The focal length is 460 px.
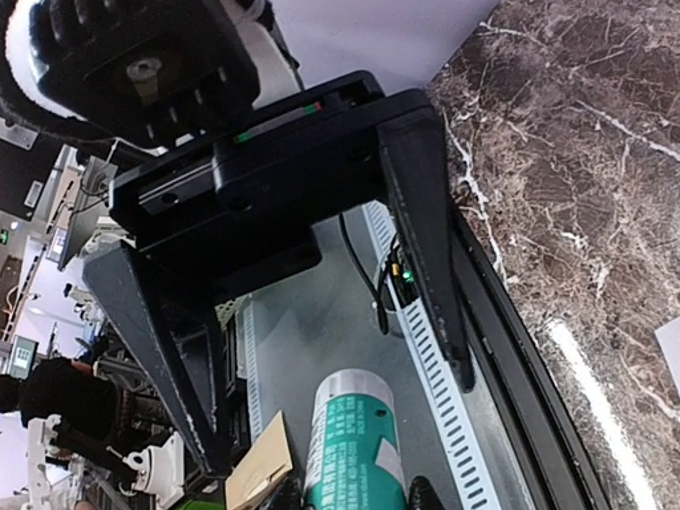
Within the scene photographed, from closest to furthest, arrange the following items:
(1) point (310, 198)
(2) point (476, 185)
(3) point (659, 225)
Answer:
(1) point (310, 198) < (3) point (659, 225) < (2) point (476, 185)

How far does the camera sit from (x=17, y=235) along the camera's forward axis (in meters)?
4.850

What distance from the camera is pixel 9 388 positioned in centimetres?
207.9

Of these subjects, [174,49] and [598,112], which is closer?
[174,49]

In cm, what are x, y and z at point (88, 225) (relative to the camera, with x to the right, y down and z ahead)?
(-60.4, -7.4, 98.0)

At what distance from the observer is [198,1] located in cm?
6.7

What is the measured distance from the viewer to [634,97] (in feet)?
1.144

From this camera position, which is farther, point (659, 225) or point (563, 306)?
point (563, 306)

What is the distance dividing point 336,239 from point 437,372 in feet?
1.036

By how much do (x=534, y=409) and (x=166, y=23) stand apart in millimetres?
373

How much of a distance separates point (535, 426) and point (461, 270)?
0.187 meters

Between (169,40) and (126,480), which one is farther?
(126,480)

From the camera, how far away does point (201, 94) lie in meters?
0.094

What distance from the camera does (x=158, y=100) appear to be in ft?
0.291

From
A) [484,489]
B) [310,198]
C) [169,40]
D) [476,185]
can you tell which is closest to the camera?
[169,40]

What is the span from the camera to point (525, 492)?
313 millimetres

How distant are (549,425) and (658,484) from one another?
0.345ft

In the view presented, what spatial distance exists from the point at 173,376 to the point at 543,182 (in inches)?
15.63

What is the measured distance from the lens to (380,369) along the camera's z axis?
1.691 ft

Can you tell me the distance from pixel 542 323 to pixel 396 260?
229mm

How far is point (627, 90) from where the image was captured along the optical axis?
0.357 meters

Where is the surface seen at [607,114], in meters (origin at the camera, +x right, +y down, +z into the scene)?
(0.255, -0.136, 0.370)

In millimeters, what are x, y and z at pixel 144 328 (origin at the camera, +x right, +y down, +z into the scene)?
(-59, 22, 127)
